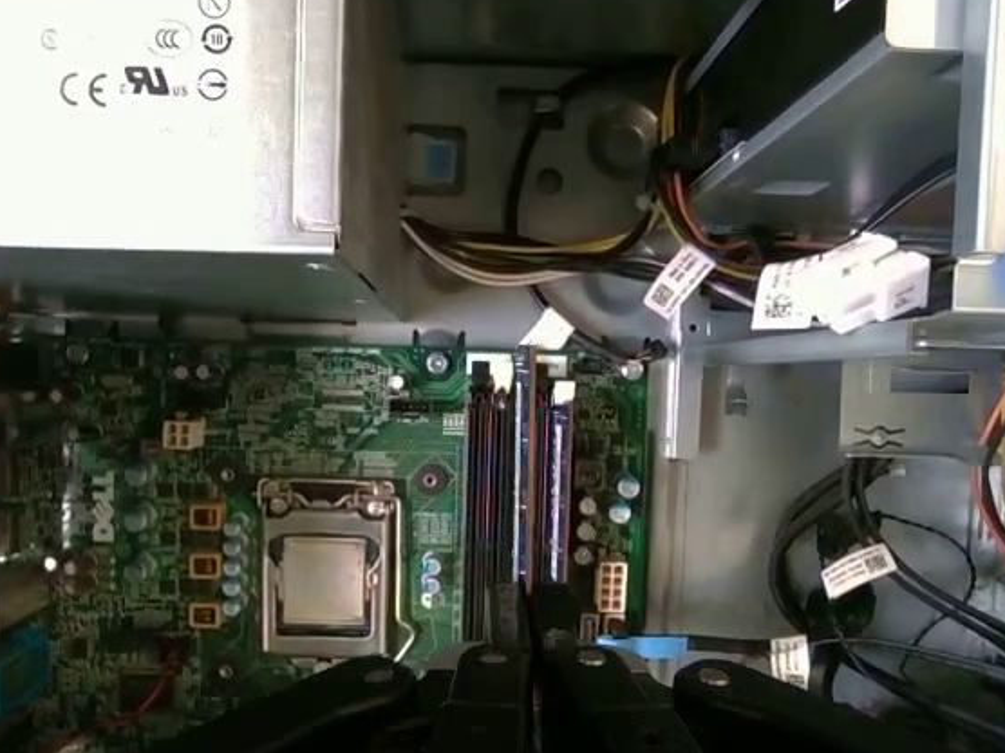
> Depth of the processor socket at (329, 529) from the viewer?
Around 262 mm.
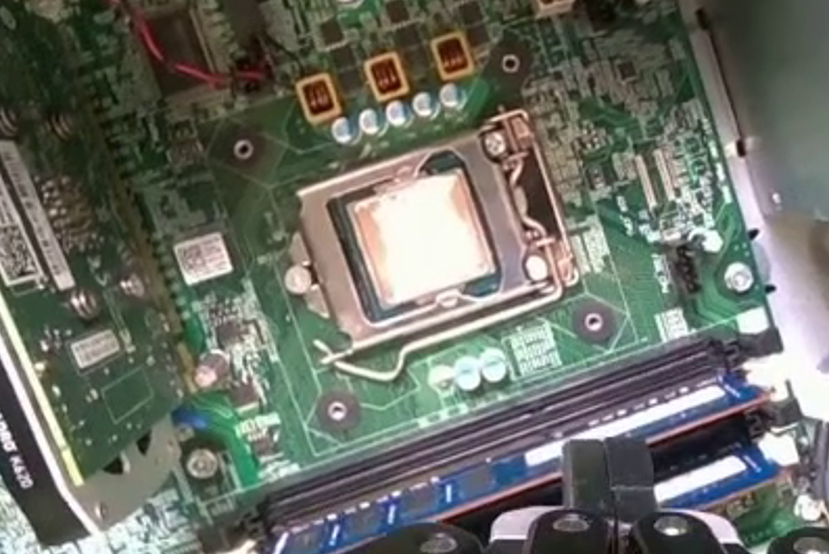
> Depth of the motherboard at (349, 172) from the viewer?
Around 219 mm.
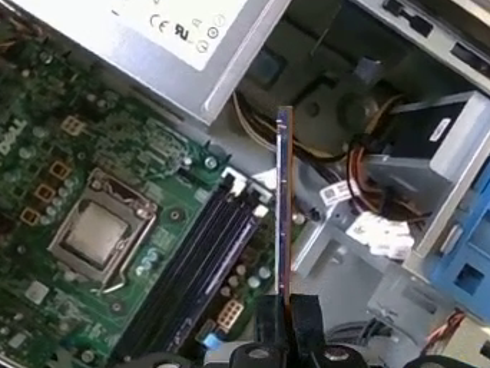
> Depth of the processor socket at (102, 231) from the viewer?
Around 381 mm.
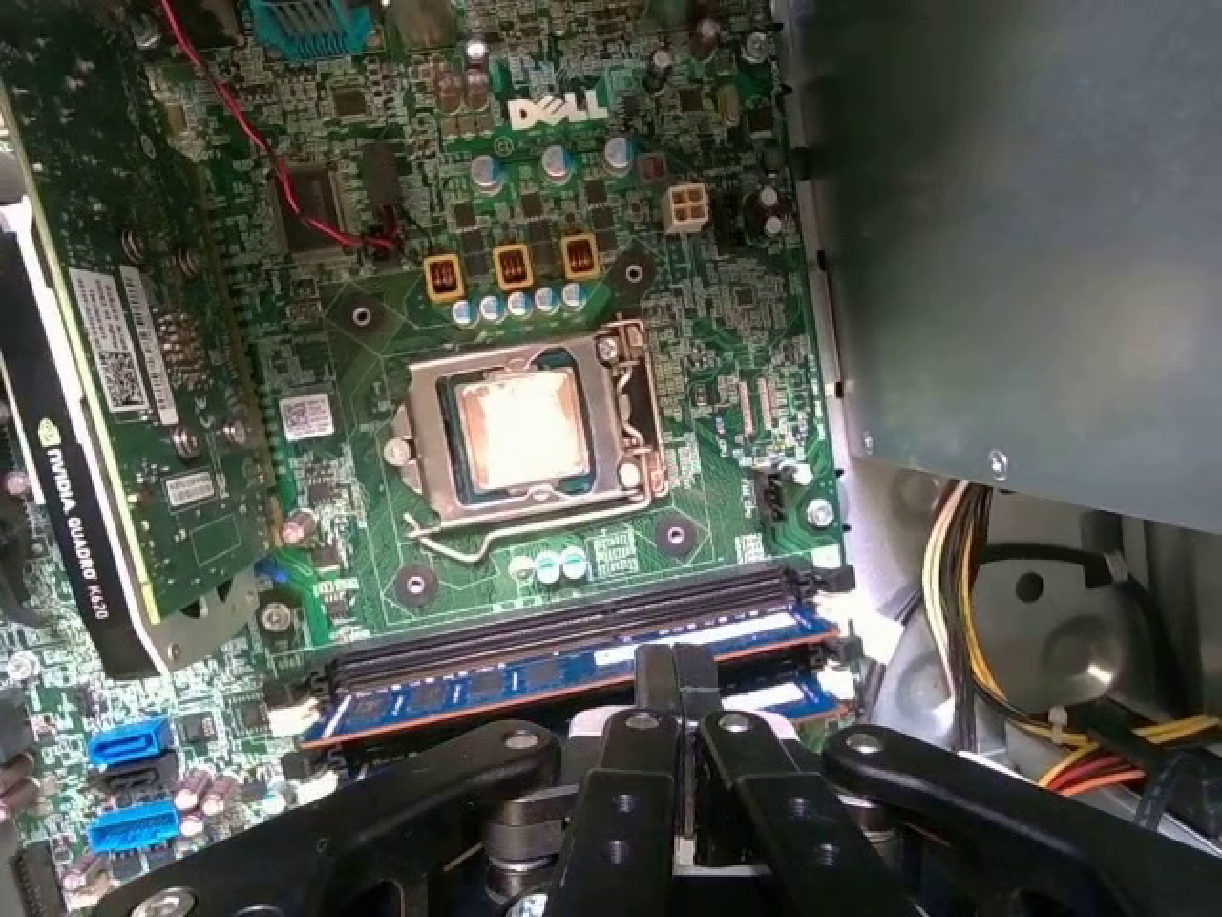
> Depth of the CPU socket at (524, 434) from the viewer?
Around 206 mm.
